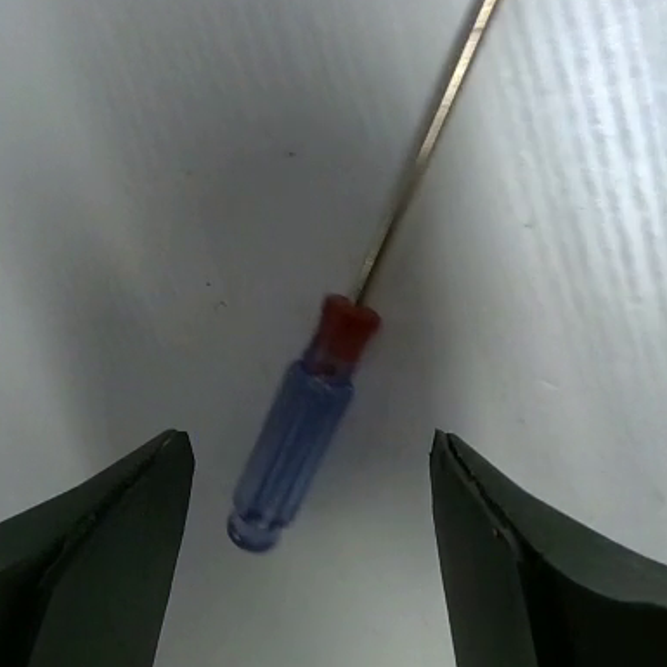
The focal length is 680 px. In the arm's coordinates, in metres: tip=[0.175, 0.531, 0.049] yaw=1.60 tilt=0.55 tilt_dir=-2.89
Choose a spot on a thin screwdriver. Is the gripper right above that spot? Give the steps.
Thin screwdriver: pixel (291, 454)
Spot straight below the gripper: (324, 411)
Offset right in the picture ≈ -0.008 m
Offset up in the picture ≈ -0.012 m
Picture right, in the arm's axes = (cos(yaw), sin(yaw)) = (cos(1.60), sin(1.60)) = (-0.029, 1.000)
Picture up, in the arm's axes = (-sin(yaw), cos(yaw)) = (-1.000, -0.029)
Move = offset right * picture right + offset up * picture up = -0.008 * (-0.029, 1.000) + (-0.012) * (-1.000, -0.029) = (0.012, -0.008) m
Goal = tip + move = (0.175, 0.531) + (0.012, -0.008) = (0.187, 0.523) m
Distance to move = sqrt(0.012^2 + (-0.008)^2) = 0.014 m
Lined up (within 0.02 m)? 0.014 < 0.02, so yes
